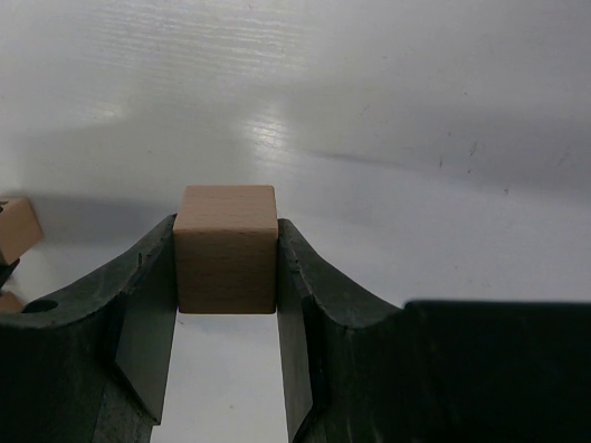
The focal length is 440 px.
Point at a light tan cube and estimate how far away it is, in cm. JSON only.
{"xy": [227, 224], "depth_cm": 12.7}
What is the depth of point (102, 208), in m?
0.254
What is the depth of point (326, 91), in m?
0.189
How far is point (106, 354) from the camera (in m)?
0.069
